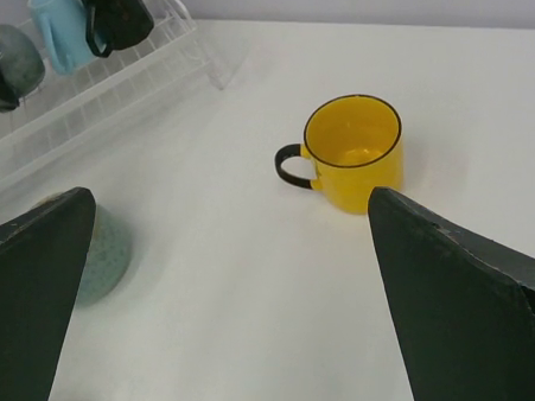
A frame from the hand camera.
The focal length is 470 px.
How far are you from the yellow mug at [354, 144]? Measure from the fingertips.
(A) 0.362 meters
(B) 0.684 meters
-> A
